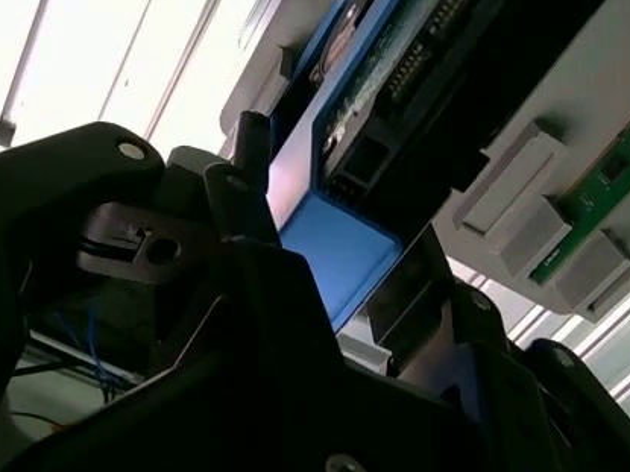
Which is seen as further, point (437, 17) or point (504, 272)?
point (504, 272)

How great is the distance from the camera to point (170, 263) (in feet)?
0.346

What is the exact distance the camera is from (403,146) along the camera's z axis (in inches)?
4.35

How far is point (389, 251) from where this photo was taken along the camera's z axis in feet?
0.390

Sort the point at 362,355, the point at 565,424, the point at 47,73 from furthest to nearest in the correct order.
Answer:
the point at 362,355
the point at 47,73
the point at 565,424

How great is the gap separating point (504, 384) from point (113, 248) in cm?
6.8

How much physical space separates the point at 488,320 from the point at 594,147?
18.4cm

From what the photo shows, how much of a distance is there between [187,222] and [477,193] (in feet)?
0.648

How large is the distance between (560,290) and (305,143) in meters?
0.213

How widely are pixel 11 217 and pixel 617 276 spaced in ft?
0.880

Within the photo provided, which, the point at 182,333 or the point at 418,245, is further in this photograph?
the point at 418,245

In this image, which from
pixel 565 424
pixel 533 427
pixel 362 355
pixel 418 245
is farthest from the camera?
pixel 362 355

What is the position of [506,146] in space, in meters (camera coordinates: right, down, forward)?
(0.083, -0.039, 0.267)

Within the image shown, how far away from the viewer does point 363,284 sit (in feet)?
0.406

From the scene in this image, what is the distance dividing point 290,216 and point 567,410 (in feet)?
0.203

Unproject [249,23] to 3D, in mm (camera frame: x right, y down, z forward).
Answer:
(-27, -88, 247)

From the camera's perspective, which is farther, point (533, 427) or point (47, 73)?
point (47, 73)

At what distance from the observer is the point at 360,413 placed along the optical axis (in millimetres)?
75

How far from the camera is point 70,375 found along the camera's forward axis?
4.078 feet

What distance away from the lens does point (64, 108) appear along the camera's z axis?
0.265m

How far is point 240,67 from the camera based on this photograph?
0.255 m

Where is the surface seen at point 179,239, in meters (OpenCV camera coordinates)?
(-0.024, 0.001, 0.104)

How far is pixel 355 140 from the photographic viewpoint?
0.111m
